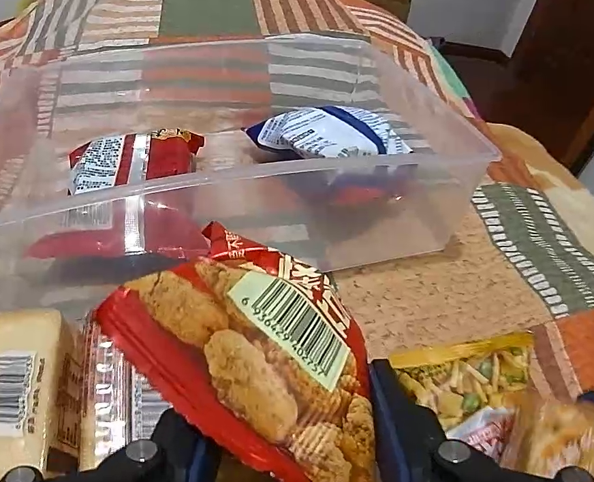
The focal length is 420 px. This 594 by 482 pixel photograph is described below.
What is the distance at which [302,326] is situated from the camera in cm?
10.1

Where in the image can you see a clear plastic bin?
(191, 188)

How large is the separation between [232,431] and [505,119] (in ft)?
6.417

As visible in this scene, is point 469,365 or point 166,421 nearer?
point 166,421

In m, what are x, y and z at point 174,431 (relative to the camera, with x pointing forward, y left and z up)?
(0.084, 0.028, -0.042)

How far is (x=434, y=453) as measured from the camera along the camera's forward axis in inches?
2.91

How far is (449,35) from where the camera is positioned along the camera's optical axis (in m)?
1.909

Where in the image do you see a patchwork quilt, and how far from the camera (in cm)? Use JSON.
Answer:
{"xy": [538, 263], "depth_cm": 24.3}

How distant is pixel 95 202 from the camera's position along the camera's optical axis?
0.137 metres

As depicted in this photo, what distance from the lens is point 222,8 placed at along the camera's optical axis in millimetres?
433

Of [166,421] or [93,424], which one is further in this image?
[93,424]

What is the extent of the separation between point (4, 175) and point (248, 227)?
14.0 cm

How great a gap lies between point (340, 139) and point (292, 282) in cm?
14.6

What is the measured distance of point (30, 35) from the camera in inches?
15.72

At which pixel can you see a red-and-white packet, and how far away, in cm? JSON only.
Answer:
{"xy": [133, 161], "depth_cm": 22.4}

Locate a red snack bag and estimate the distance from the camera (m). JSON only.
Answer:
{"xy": [272, 365], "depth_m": 0.091}

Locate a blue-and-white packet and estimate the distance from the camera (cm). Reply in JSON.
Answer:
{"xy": [334, 134], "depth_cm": 24.0}

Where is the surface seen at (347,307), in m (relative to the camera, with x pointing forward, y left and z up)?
(0.207, -0.025, -0.033)

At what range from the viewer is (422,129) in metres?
0.251

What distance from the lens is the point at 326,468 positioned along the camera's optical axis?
84 millimetres

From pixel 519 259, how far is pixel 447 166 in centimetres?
10.4

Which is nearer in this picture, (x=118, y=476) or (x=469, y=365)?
(x=118, y=476)

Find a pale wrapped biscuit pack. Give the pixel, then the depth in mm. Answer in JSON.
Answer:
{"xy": [0, 393], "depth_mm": 118}
